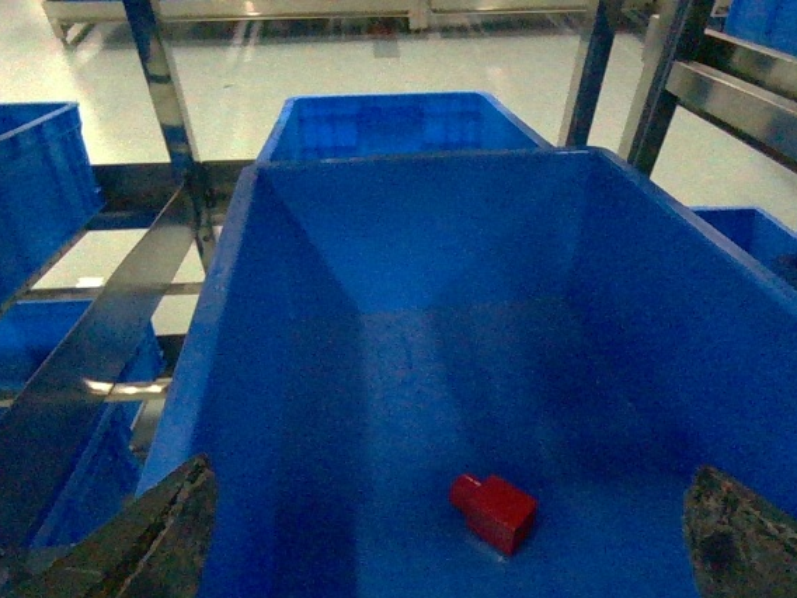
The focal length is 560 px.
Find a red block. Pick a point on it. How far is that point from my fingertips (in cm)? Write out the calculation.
Where the fingertips would meet: at (444, 476), depth ≈ 10.1 cm
Red block: at (496, 510), depth ≈ 37.5 cm
Ahead = object depth − fingertip depth = 37.5 − 10.1 = 27.4 cm
Right of the fingertips ≈ 5.9 cm
Down from the fingertips ≈ 8.4 cm
Straight-line distance = √(ahead² + right² + down²) = √(27.4² + 5.9² + 8.4²) = 29.3 cm
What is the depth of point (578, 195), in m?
0.566
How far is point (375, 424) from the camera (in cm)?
49.1
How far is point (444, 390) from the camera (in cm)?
52.2
